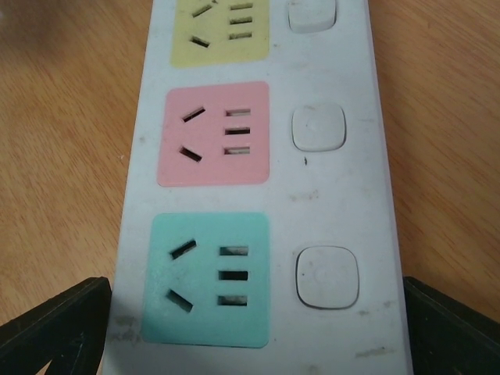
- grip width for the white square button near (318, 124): 1.5 cm.
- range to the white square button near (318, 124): 8.9 cm.
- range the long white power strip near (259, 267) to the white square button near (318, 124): 4.3 cm.
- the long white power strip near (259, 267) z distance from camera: 7.9 cm.
